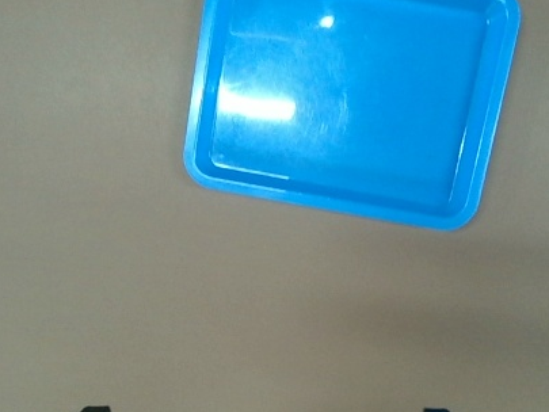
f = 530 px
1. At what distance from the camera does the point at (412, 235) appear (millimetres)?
606
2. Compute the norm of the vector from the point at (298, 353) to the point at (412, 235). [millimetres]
198
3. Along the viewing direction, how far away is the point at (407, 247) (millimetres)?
608
